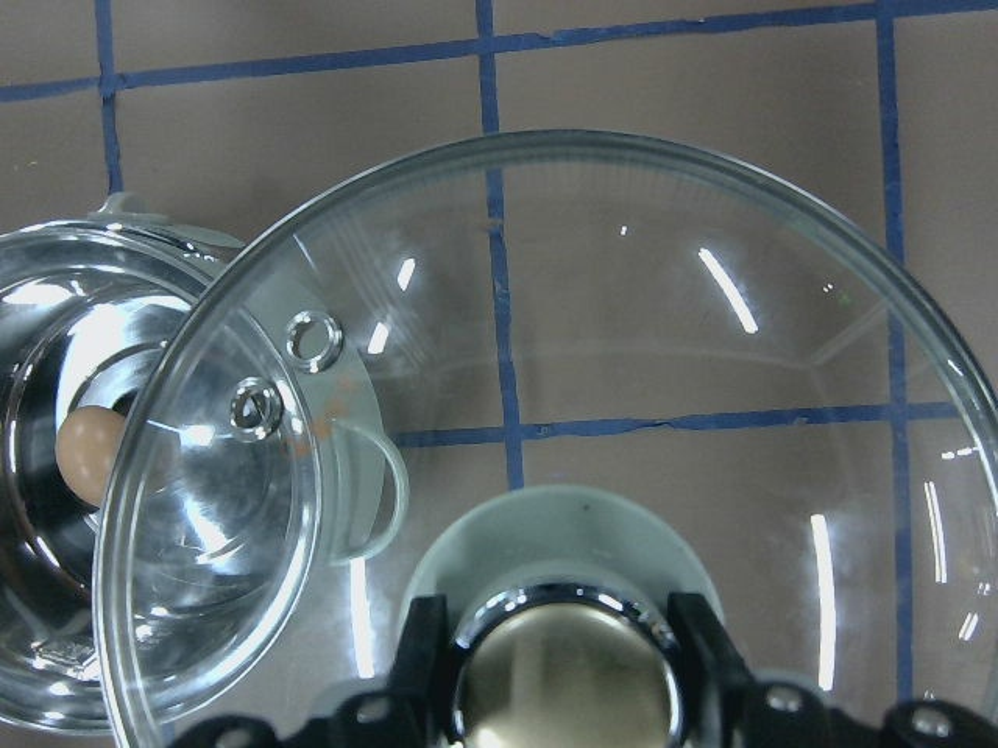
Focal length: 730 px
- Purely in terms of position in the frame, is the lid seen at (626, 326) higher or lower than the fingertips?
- Higher
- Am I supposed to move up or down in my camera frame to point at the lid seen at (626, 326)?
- Up
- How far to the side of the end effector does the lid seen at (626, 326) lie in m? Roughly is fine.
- 0.06 m right
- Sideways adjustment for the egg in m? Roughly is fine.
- 0.24 m left
